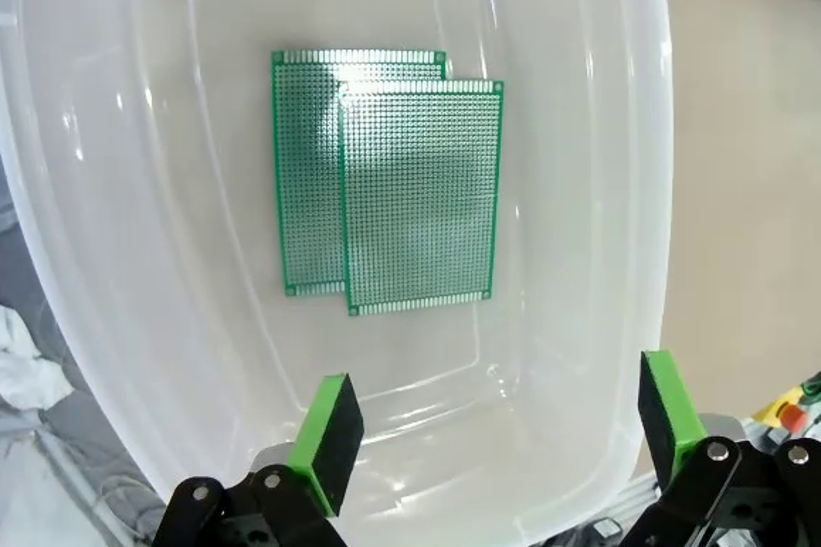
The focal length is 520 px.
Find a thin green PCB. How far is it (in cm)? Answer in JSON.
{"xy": [420, 139], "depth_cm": 25.0}
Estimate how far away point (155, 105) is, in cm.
20.6
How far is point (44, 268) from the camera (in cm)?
12.0
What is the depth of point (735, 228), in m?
0.347
